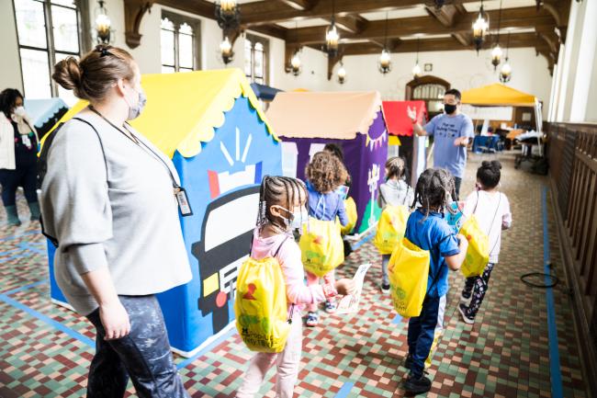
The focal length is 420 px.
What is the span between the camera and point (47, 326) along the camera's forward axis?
2.67 meters

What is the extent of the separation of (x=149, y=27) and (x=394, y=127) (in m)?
7.18

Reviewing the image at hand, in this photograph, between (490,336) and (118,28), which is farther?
(118,28)

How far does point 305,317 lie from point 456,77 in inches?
626

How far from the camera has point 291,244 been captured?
61.4 inches

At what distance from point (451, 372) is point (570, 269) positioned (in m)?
1.71

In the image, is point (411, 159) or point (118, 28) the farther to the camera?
point (118, 28)

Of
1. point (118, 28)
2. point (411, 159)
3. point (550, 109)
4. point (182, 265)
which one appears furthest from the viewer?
point (550, 109)

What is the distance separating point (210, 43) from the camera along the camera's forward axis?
1212cm

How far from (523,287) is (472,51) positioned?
14.7m

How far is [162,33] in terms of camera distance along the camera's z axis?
11.0 m

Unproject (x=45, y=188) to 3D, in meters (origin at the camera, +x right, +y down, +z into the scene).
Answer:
(-0.66, -0.03, 1.09)

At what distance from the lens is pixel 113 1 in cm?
938

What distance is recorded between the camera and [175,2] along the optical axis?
34.8 ft

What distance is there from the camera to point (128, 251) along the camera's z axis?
1.19 metres

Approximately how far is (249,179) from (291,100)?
8.25 feet

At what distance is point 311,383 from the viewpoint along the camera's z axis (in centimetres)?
214

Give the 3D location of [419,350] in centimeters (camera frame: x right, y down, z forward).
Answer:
(58, 73, 202)

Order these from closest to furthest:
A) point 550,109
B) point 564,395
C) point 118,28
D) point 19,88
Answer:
1. point 564,395
2. point 19,88
3. point 118,28
4. point 550,109

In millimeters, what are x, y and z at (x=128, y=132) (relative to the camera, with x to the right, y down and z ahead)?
(-521, -202, 1278)

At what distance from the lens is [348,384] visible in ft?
7.02

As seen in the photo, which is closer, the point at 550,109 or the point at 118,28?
the point at 118,28

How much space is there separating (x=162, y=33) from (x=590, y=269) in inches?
436
